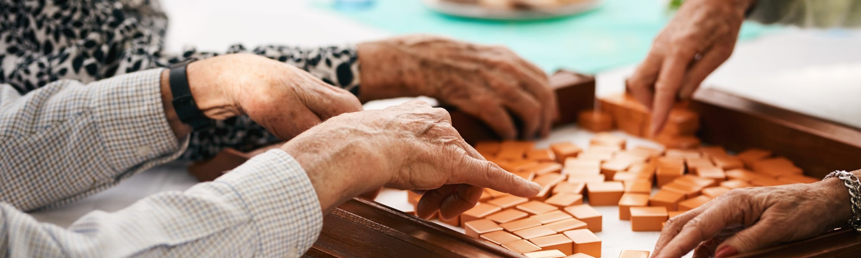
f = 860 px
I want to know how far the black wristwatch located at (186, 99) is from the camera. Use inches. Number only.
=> 25.5
